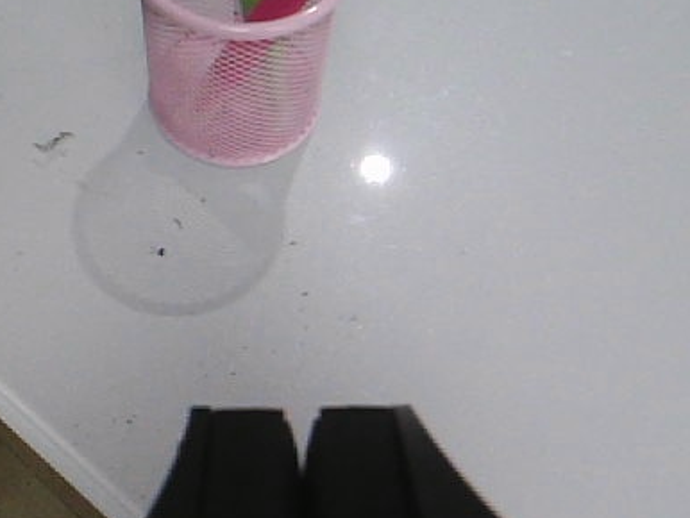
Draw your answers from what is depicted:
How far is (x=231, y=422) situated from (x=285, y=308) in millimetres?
262

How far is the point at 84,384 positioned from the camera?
0.347 meters

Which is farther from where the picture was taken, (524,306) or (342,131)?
(342,131)

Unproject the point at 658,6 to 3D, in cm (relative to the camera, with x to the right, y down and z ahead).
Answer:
(16.4, -13.3, 47.5)

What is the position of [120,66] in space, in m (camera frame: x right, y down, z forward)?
(-0.108, -0.092, 0.415)

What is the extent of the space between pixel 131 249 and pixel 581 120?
8.85 inches

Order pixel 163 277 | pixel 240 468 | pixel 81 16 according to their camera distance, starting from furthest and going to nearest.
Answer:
pixel 81 16 > pixel 163 277 > pixel 240 468

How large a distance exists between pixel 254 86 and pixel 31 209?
0.378ft

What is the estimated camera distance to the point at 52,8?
16.74 inches

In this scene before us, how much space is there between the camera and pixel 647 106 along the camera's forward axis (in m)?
0.445

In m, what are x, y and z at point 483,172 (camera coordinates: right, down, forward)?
(0.064, -0.041, 0.416)

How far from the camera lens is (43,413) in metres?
0.340

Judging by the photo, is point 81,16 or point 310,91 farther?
point 81,16

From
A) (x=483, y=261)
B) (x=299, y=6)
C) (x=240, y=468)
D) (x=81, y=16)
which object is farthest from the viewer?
(x=81, y=16)

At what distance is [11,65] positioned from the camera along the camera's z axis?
40.8 cm

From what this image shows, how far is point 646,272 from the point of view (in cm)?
40.4

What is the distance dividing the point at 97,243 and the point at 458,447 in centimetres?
17.3

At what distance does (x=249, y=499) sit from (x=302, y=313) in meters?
0.277

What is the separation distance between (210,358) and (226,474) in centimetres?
26.2

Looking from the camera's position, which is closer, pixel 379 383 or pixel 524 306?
pixel 379 383

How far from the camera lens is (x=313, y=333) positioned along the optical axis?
0.369 m

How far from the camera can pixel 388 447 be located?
10.8 centimetres

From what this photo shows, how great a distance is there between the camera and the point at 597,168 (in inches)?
16.74
